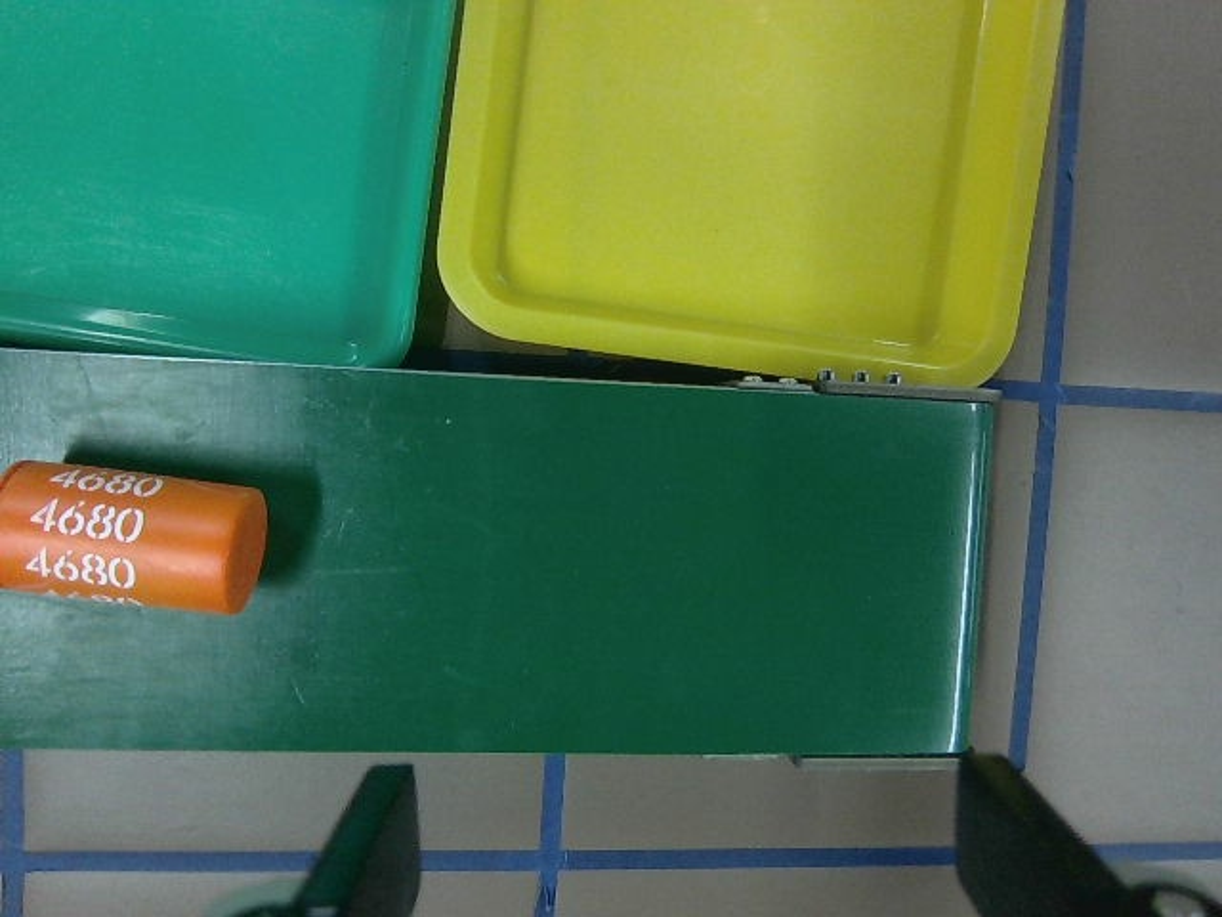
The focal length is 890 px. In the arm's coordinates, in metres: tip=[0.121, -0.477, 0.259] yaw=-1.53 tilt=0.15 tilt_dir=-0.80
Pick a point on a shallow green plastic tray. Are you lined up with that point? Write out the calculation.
Shallow green plastic tray: at (218, 161)
Going straight down, the gripper lands at: (591, 602)
Gap right in the picture ≈ -0.155 m
Gap up in the picture ≈ 0.189 m
Picture right, in the arm's axes = (cos(yaw), sin(yaw)) = (cos(-1.53), sin(-1.53)) = (0.041, -0.999)
Picture up, in the arm's axes = (-sin(yaw), cos(yaw)) = (0.999, 0.041)
Move = gap right × picture right + gap up × picture up = -0.155 × (0.041, -0.999) + 0.189 × (0.999, 0.041) = (0.182, 0.163) m
Target = tip + move = (0.121, -0.477) + (0.182, 0.163) = (0.303, -0.314) m
Distance to move = √(0.182² + 0.163²) = 0.244 m
Lined up (within 0.02 m)? 0.244 ≥ 0.02, so no
